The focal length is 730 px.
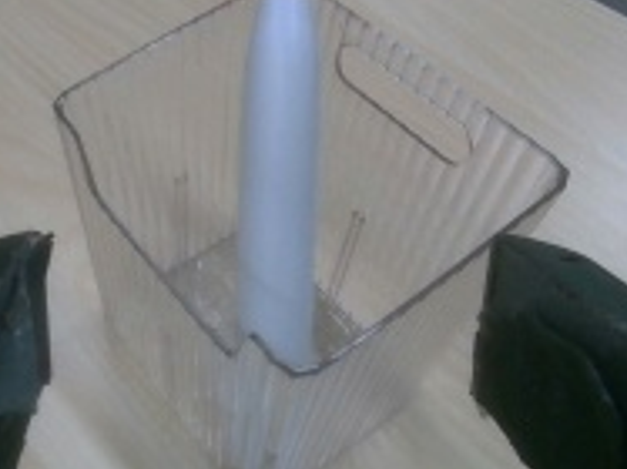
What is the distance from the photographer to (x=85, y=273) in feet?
0.938

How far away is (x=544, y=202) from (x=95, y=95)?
123 millimetres

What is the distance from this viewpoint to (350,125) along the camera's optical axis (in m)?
0.240

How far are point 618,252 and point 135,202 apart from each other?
0.211 metres

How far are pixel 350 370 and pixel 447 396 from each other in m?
0.119

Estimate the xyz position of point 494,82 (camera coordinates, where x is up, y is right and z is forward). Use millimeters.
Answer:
(80, 92, 400)

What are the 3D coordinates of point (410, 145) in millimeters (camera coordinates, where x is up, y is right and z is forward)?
(27, 28, 226)

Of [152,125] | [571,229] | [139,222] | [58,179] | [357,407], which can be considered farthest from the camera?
[571,229]

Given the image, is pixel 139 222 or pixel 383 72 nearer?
pixel 383 72

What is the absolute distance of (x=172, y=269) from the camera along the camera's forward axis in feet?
0.956

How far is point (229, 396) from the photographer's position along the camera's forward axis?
192mm

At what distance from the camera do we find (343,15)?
221mm

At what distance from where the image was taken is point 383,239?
255mm

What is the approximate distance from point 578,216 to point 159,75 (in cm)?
21.1

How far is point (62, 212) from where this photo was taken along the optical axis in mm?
302

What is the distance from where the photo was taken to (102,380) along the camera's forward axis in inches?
10.18

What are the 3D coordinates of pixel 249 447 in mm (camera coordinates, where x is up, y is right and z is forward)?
(-60, -19, 207)

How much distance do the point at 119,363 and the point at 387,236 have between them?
10.8 cm

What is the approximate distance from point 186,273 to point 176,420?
0.063 m

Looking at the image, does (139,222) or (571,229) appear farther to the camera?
(571,229)

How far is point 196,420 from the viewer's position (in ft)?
0.780

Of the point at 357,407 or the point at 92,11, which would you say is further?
the point at 92,11

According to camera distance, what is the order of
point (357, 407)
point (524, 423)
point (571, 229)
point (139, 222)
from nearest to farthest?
point (524, 423)
point (357, 407)
point (139, 222)
point (571, 229)
